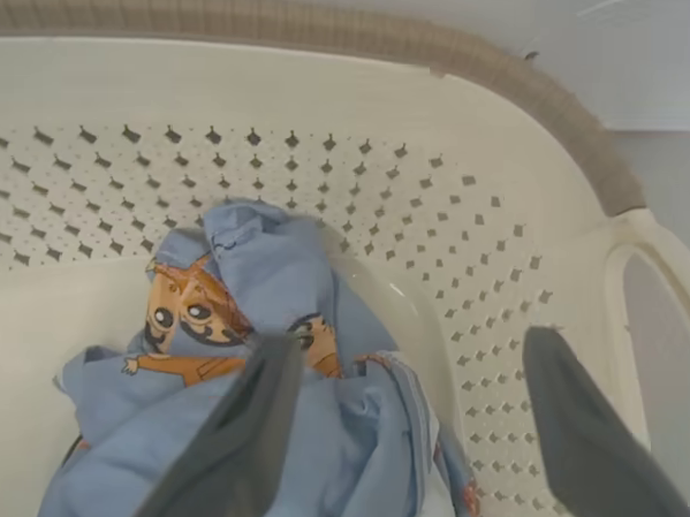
does the basket at column 153, row 10 sit further than 70 mm away from the lens
Format: JSON
Answer: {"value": true}
So how much further back is the clothes at column 270, row 270 than pixel column 244, row 113, then? Measure in mm. No need to be exact. Format: JSON
Answer: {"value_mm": 61}
Pixel column 312, row 442 — depth? Measure in mm. No need to be exact. Format: JSON
Answer: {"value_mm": 211}
In this picture, how far from the camera is pixel column 346, row 96? Measure in mm. No need to be exact. Format: JSON
Answer: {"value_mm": 176}
What is the Euclidean distance between the clothes at column 270, row 270 and the basket at column 153, row 10? Measure in mm. No need to be exact. Format: JSON
Answer: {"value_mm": 110}
